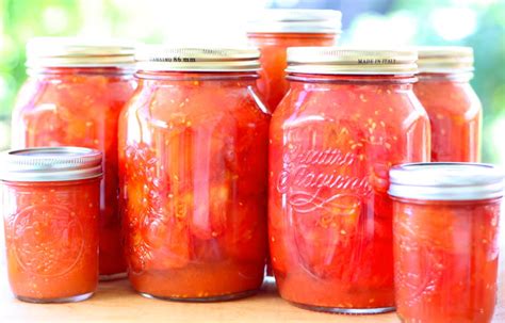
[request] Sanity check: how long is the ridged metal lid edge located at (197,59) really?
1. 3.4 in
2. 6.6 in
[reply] 1. 3.4 in
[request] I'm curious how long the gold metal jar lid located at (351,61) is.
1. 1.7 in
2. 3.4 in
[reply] 2. 3.4 in
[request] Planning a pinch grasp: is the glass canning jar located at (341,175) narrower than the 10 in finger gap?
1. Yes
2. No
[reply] 1. Yes
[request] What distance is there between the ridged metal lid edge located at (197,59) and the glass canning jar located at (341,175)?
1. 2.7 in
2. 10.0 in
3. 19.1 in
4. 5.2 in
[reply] 4. 5.2 in
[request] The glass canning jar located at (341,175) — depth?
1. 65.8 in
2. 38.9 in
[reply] 2. 38.9 in
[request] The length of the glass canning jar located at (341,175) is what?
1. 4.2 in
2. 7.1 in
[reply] 2. 7.1 in
